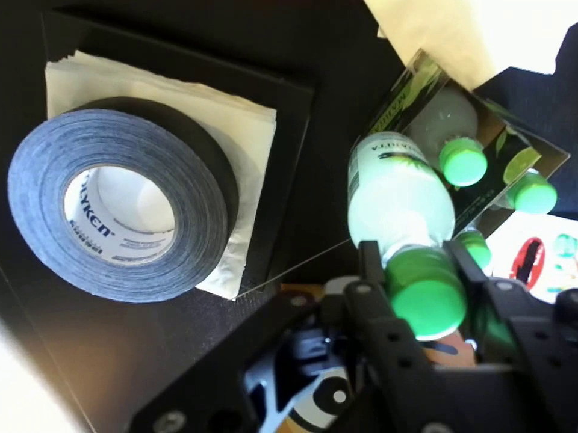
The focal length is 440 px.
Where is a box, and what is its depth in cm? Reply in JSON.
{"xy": [518, 151], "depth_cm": 27.3}
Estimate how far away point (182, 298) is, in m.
0.526
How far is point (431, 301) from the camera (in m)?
0.143
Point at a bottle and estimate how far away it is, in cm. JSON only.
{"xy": [443, 127], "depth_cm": 29.9}
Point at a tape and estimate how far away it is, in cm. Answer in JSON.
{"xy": [125, 139], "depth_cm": 29.6}
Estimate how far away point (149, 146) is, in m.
0.300
